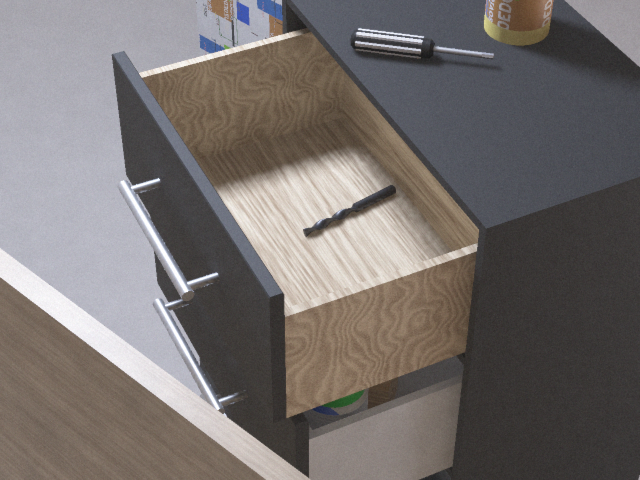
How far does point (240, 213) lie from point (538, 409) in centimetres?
32.7

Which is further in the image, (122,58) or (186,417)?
(122,58)

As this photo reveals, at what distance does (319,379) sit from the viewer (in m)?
1.08

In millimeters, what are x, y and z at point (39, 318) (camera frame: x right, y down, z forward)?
(-212, 59, 1023)

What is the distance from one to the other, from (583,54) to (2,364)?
56.8 centimetres

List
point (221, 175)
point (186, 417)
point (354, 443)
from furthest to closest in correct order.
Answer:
point (221, 175) → point (354, 443) → point (186, 417)

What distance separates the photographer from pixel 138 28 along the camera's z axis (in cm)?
353.1

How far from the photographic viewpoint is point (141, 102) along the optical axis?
116.6 cm

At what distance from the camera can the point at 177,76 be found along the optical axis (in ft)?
4.10

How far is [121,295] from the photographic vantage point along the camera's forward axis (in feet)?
9.21

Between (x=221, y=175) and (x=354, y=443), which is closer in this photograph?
(x=354, y=443)

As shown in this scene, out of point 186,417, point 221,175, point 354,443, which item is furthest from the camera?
point 221,175

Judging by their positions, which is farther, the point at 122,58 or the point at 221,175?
the point at 221,175

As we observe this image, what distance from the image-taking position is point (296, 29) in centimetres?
129.8

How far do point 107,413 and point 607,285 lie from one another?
1.418 feet

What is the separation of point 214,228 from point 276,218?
0.650ft

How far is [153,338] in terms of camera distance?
271.9cm

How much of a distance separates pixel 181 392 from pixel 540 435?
17.04 inches

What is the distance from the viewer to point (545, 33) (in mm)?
1212

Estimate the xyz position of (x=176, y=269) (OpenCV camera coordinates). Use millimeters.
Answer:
(-117, 24, 1104)

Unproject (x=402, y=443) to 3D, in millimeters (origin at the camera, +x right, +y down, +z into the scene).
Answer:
(72, 178, 1188)

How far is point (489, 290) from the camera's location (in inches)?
42.45

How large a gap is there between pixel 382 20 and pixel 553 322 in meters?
0.32
